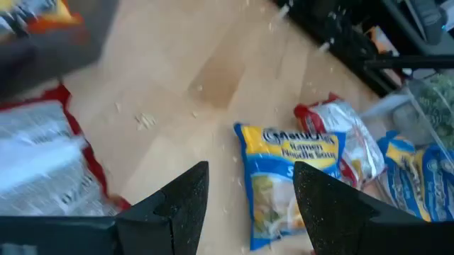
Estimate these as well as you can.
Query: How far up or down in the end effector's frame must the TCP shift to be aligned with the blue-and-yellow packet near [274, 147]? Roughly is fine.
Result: The gripper should go 0.04 m down.
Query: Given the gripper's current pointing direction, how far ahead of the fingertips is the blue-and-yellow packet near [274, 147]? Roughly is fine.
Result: 0.12 m.
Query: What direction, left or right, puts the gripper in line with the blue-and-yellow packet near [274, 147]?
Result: The blue-and-yellow packet near [274, 147]? right.
